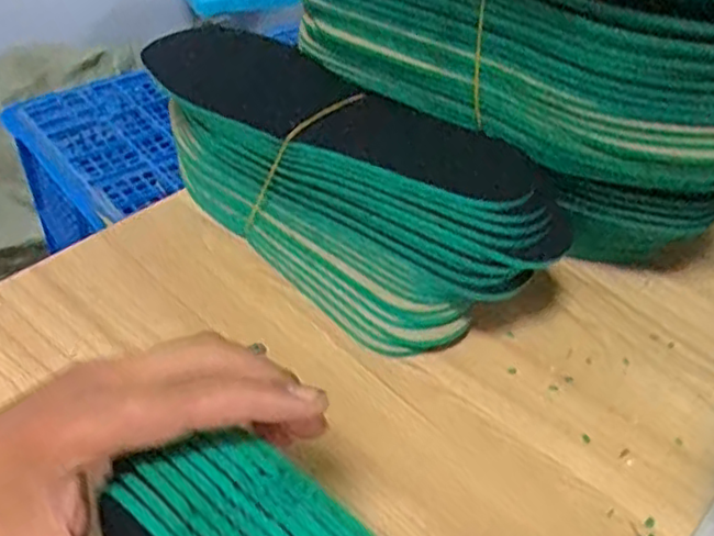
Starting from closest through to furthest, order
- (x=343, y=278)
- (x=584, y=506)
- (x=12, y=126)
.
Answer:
1. (x=584, y=506)
2. (x=343, y=278)
3. (x=12, y=126)

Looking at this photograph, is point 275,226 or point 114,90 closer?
point 275,226

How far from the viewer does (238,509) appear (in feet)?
0.748

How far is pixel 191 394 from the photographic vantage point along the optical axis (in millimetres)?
232

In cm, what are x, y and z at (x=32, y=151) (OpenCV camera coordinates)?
(-46.6, -16.8, 103.3)

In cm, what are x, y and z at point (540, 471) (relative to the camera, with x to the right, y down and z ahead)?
(9.0, 9.9, 35.1)

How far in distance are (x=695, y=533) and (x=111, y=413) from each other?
0.872 feet

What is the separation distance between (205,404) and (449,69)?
23.9cm

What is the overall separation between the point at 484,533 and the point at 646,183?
19.9 centimetres

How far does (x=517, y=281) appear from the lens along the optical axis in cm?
37.8

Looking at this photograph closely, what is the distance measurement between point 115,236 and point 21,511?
0.255 metres

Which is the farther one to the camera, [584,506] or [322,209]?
[322,209]

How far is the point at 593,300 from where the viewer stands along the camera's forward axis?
440 millimetres

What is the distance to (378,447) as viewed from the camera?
1.165 ft

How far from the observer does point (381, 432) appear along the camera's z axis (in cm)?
36.3

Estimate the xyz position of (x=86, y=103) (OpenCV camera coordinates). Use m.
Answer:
(-0.381, -0.231, 1.013)

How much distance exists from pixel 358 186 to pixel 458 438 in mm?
142

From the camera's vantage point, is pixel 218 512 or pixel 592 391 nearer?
pixel 218 512

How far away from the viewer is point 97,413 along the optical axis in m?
0.231

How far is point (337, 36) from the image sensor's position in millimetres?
435

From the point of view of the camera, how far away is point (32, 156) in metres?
1.038

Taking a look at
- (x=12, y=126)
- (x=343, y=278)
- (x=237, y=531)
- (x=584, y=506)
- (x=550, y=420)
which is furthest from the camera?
(x=12, y=126)

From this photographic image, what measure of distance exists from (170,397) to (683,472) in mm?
260
